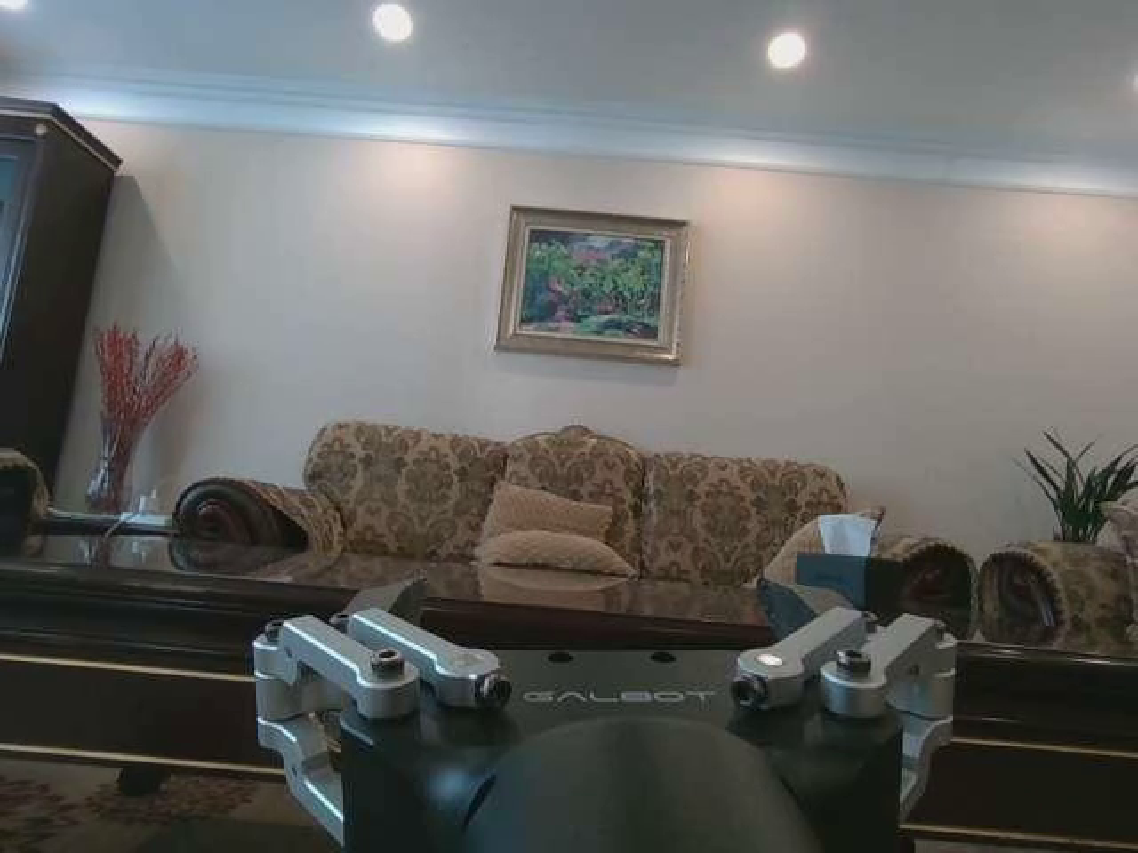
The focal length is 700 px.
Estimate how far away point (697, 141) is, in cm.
315.8
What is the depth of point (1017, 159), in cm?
313.5
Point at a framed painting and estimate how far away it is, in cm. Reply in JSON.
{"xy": [594, 279], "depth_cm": 305.0}
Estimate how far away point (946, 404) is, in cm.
296.9
